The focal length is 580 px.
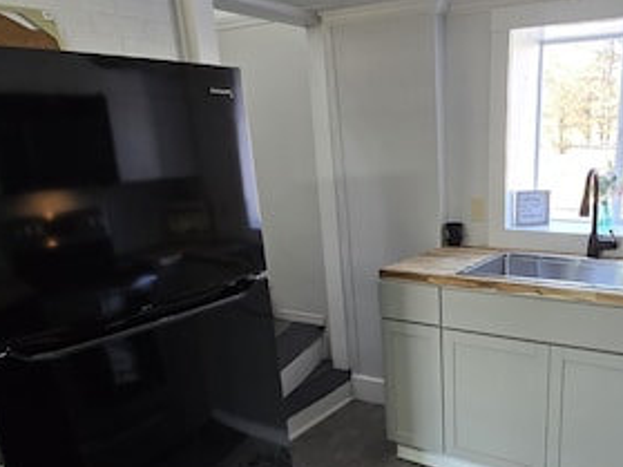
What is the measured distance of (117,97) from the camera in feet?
5.05

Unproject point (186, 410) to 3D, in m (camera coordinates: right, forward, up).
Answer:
(-0.32, 1.62, -0.49)

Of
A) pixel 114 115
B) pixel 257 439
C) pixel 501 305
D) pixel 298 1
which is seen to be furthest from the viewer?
pixel 298 1

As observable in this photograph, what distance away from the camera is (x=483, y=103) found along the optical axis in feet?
9.40

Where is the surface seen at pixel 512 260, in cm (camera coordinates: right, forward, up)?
(100, 275, -13)

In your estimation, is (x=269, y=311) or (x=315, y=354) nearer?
(x=269, y=311)

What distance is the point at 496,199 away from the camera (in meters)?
2.87

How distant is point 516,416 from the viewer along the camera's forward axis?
2.27 meters

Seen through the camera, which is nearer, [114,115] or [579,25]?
[114,115]

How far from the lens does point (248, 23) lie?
3827mm

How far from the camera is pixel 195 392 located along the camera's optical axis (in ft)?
5.39

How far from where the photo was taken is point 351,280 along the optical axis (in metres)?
3.44

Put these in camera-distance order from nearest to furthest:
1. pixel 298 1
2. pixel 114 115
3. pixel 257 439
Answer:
pixel 114 115 < pixel 257 439 < pixel 298 1

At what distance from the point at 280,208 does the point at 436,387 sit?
1.85 m

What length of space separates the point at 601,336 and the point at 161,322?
1510 millimetres

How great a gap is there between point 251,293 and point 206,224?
0.81ft

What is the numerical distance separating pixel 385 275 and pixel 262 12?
139 centimetres

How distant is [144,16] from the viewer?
8.47ft

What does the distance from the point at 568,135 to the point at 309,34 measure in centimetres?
146

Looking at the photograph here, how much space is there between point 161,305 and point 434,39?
199 centimetres

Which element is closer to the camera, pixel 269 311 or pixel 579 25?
pixel 269 311

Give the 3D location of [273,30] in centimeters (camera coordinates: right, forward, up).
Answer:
(-16, 381, 117)

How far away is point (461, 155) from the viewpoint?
2971 millimetres
